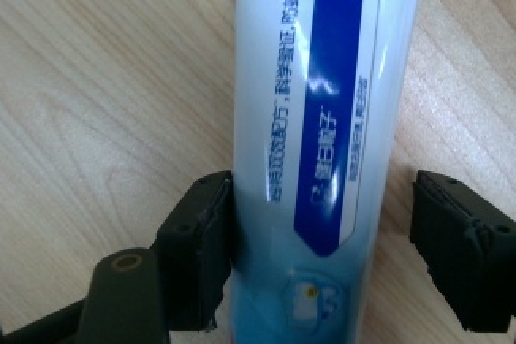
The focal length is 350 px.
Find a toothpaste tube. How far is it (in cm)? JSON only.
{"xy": [323, 35], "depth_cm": 6.4}
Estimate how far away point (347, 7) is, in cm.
6.3
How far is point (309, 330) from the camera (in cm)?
7.7
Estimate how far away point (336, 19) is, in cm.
6.3
